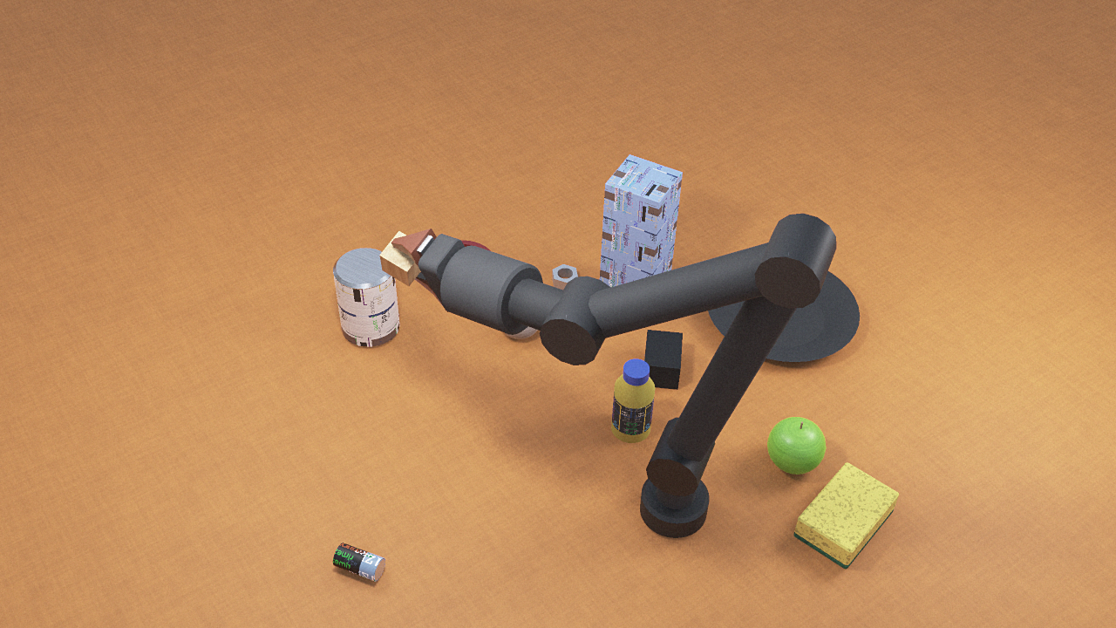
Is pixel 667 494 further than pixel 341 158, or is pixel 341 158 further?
pixel 341 158

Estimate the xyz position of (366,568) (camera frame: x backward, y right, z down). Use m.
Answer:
(-1.286, -0.202, 0.269)

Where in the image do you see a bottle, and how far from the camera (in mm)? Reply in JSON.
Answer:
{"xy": [633, 402], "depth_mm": 1392}

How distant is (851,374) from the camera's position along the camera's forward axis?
1.529m

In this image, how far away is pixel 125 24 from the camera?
2.075 metres

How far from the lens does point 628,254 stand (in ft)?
5.002

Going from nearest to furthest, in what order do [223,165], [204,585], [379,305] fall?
[204,585] → [379,305] → [223,165]

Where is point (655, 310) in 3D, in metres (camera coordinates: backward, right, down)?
(-1.094, 0.087, -0.003)

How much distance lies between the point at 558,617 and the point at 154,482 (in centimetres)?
49.1

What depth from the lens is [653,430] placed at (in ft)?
4.783

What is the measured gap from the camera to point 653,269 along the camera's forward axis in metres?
1.524

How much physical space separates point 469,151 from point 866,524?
844 mm

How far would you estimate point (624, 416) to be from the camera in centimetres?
141.3

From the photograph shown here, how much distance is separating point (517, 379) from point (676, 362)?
0.649ft

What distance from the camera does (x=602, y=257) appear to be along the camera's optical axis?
155.1 cm

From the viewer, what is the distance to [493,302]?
115.5 cm

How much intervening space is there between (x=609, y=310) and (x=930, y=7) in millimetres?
1342

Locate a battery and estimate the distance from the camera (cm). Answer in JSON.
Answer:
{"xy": [358, 562], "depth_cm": 128.9}

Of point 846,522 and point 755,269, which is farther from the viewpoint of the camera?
point 846,522
